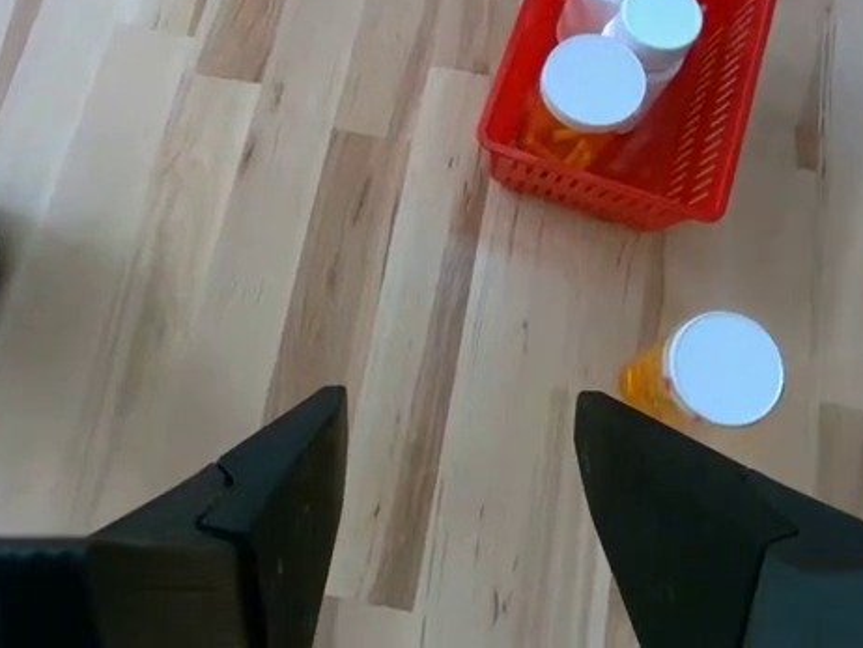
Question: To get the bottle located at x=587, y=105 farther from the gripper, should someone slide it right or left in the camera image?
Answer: right

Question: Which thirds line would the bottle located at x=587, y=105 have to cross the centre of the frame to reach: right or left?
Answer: left

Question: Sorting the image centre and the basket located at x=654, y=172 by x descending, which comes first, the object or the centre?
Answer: the object

